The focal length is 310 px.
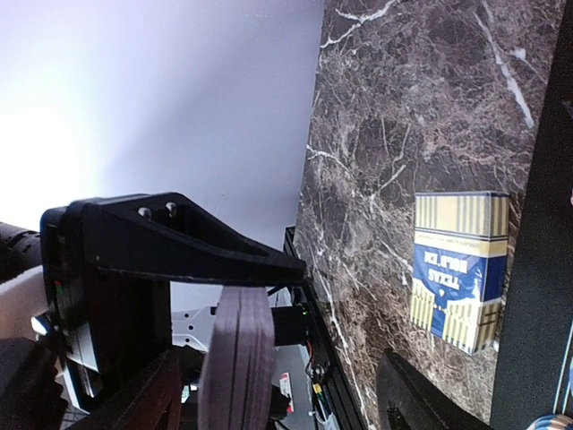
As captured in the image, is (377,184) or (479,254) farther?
(377,184)

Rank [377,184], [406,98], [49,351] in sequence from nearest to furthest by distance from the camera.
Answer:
[49,351] < [406,98] < [377,184]

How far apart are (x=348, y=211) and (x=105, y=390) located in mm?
296

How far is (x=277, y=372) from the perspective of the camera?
0.693 meters

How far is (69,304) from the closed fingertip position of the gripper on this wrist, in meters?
0.081

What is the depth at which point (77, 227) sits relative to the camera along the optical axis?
3.54 inches

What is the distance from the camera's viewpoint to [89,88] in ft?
1.366

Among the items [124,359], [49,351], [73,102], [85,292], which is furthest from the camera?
[73,102]

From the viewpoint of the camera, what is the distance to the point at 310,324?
43.6 centimetres

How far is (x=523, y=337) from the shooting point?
116 mm

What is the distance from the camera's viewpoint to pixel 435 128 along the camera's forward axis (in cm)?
19.4

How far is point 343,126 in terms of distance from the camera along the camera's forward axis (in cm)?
34.9

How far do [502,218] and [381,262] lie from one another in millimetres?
146

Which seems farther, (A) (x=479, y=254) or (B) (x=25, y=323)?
(A) (x=479, y=254)

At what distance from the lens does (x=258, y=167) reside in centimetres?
54.2

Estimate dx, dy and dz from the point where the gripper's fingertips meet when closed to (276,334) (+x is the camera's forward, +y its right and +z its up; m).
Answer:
(0.336, -0.003, -0.123)

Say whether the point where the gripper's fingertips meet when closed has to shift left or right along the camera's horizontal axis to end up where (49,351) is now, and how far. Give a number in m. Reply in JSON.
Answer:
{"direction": "left", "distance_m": 0.072}

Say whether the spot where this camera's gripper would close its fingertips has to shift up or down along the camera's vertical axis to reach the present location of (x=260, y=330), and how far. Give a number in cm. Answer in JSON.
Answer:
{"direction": "up", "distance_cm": 2.2}

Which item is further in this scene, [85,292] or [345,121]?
[345,121]

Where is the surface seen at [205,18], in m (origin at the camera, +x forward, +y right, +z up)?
(0.404, -0.114, 0.309)

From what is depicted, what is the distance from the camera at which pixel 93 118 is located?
442mm

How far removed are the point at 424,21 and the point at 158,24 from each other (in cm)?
39.7

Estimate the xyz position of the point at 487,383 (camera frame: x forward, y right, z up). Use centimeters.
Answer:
(13.6, 12.7, -10.2)

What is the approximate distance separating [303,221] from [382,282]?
0.252 meters

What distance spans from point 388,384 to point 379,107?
250 millimetres

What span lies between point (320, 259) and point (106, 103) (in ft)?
1.401

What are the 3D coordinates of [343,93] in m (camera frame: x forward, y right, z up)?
(0.345, 0.079, 0.147)
